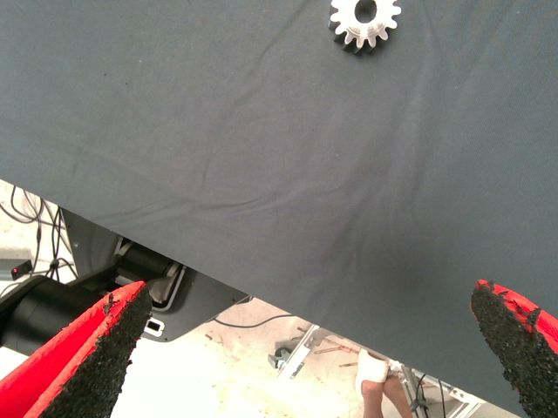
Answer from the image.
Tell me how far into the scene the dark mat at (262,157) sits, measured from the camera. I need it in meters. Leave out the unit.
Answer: 0.306
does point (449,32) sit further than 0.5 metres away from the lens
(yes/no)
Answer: No.
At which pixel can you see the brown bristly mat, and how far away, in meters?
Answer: Brown bristly mat not visible.
